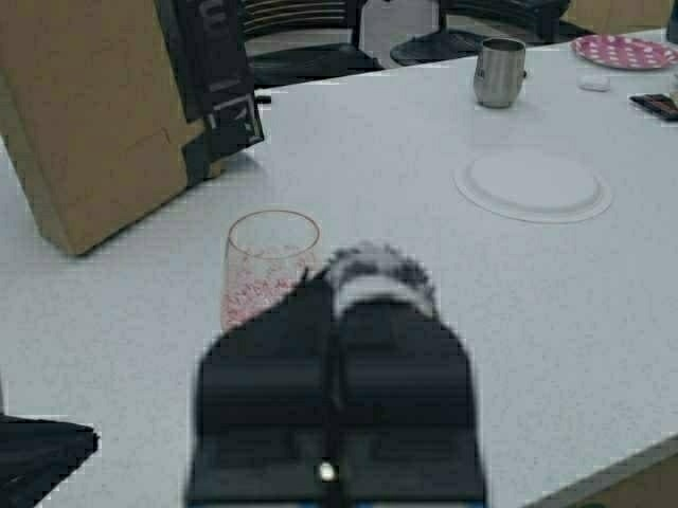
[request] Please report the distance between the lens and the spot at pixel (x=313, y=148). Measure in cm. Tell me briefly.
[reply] The spot at pixel (x=313, y=148) sits about 104.6 cm away.
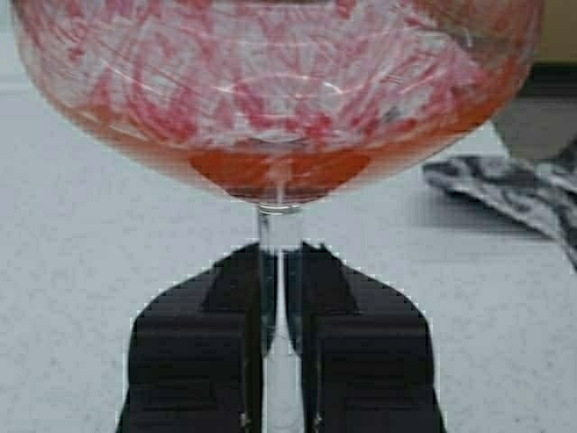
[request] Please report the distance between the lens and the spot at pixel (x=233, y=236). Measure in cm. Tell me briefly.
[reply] The spot at pixel (x=233, y=236) sits about 30.6 cm away.
